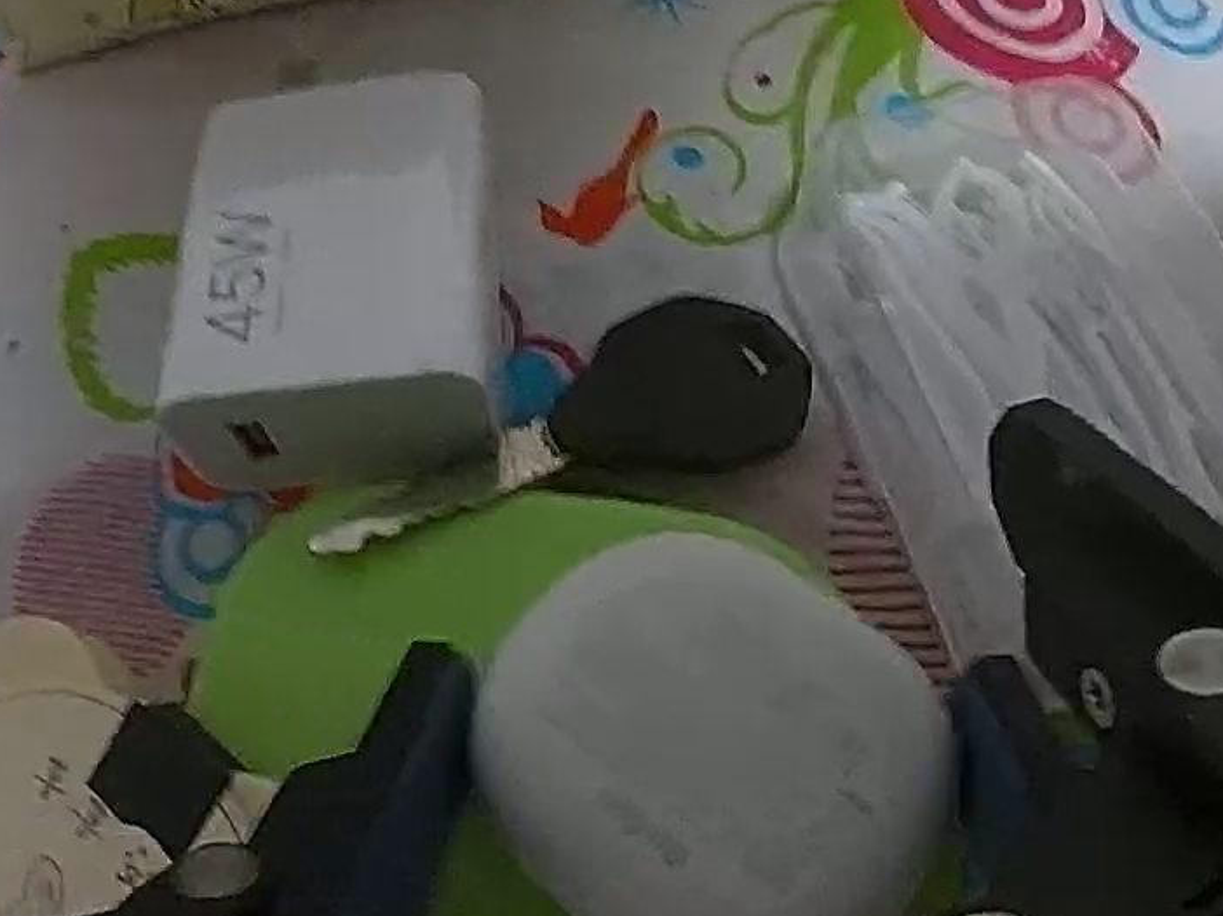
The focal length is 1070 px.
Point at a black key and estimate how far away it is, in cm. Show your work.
Location: (680, 382)
Endpoints: (559, 395), (814, 378)
Apparent size = √((814 − 559)² + (395 − 378)²) = 256 px
Actual size ≈ 3.7 cm
Distance from the camera = focal length × actual size ÷ apparent size = 1070 × 3.7 ÷ 256 = 15.5 cm
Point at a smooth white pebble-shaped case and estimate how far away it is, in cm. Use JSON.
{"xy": [713, 774], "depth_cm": 10.4}
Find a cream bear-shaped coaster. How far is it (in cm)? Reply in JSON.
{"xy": [11, 812], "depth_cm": 10.9}
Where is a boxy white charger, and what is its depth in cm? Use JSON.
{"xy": [340, 269], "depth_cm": 13.8}
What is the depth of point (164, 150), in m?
0.183
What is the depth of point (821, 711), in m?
0.107
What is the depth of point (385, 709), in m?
0.103
